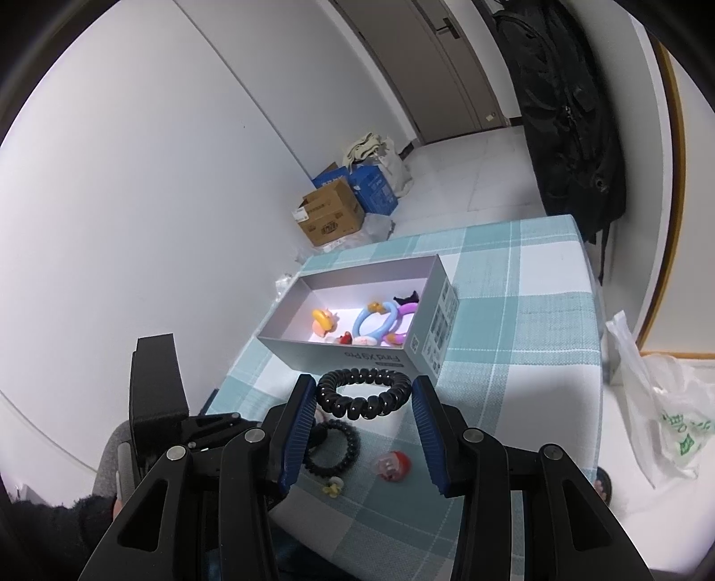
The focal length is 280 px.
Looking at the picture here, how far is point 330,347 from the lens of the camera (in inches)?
8.27

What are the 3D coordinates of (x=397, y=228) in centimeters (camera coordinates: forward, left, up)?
(133.1, -15.4, 40.9)

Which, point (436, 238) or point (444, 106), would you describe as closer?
point (436, 238)

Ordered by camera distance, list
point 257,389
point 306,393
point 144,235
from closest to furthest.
point 306,393 < point 257,389 < point 144,235

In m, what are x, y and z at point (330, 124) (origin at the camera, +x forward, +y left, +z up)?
(1.445, 0.222, 1.167)

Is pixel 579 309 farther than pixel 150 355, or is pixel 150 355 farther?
pixel 579 309

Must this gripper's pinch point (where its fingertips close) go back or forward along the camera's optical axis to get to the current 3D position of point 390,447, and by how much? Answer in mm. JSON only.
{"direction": "forward", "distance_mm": 61}

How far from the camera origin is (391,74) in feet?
5.700

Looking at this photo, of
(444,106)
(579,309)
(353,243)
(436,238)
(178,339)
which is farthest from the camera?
(444,106)

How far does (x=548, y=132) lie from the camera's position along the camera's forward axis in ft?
0.908

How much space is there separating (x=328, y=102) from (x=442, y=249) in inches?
67.07

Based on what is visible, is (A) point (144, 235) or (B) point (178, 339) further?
(B) point (178, 339)

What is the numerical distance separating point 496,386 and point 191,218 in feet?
3.733

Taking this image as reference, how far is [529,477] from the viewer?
0.059 meters

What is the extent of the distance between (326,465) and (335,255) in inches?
13.49

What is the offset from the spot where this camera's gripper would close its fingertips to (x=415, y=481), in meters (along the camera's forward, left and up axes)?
(0.032, -0.033, -0.081)

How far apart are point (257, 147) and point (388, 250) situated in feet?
3.681

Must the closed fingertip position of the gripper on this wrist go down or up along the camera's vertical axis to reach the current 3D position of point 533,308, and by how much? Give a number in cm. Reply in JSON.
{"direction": "up", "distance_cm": 3.8}

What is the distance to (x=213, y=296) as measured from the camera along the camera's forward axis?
0.992 meters

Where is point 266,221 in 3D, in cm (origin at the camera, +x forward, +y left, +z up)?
(116.6, 46.0, 40.8)

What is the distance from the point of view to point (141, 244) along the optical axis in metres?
0.736

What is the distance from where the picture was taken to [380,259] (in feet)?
1.263

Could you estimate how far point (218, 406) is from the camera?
33.5 cm

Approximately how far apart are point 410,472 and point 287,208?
1.311 metres

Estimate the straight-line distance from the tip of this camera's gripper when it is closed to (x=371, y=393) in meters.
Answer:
0.114

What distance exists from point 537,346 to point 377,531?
0.179m

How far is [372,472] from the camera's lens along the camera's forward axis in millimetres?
182
